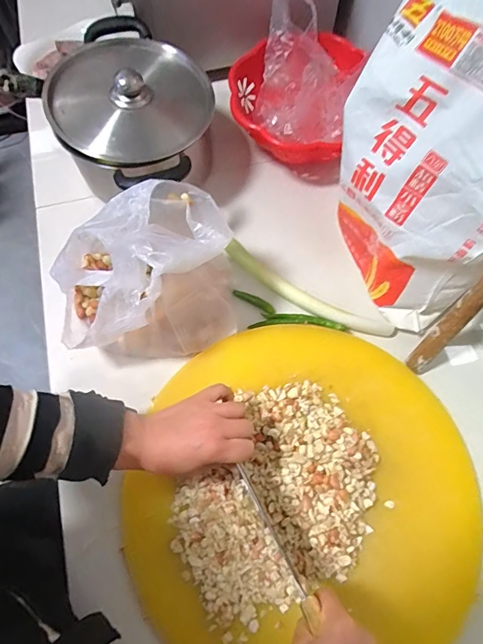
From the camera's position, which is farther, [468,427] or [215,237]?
[468,427]

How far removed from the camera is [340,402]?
0.54 m

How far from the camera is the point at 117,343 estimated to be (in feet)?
1.88

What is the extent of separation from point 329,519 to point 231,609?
0.475ft

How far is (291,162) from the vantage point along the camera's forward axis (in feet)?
2.17

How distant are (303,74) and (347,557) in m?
0.72

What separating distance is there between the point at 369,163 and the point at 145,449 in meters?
0.40

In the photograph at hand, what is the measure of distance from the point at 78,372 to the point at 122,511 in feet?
0.64

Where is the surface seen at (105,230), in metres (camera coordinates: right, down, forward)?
(-0.156, -0.105, 0.469)

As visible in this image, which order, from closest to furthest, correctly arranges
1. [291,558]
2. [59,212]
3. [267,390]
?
[291,558]
[267,390]
[59,212]

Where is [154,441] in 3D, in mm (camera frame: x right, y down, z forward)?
(-85, 118, 402)

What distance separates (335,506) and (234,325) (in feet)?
0.85

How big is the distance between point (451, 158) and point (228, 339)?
335mm

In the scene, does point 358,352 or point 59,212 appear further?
point 59,212

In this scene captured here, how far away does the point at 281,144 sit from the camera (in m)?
0.62

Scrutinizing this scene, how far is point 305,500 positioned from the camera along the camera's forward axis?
47.9cm

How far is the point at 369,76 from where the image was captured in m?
0.45

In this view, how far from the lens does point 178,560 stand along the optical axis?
1.548 feet

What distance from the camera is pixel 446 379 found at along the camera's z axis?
567 millimetres

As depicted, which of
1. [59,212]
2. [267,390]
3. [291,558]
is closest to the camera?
[291,558]

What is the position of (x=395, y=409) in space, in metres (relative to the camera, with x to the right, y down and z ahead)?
(0.199, 0.114, 0.531)

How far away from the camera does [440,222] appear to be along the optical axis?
45.5 cm

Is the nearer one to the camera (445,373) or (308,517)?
(308,517)
